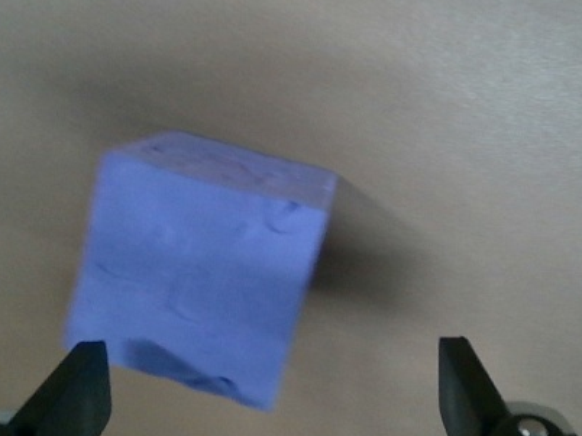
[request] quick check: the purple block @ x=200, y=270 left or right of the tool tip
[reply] left
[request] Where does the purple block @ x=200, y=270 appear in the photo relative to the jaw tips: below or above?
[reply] above
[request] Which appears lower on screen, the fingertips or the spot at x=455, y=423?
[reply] the spot at x=455, y=423
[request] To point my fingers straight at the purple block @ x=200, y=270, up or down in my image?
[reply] up
